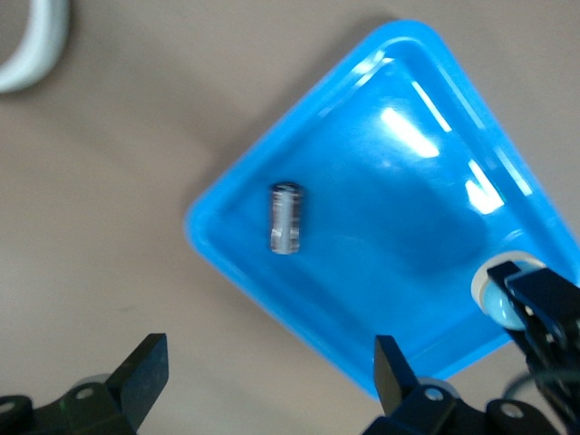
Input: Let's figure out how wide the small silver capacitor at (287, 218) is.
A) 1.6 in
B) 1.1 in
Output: B
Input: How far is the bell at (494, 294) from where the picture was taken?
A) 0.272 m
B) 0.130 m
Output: A
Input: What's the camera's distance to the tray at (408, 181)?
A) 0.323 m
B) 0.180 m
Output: A
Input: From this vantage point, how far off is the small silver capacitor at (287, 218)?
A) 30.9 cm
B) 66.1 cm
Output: A
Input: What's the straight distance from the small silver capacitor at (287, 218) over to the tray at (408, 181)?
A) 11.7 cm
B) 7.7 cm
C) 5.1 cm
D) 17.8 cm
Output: A
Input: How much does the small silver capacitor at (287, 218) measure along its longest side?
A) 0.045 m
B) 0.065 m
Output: B
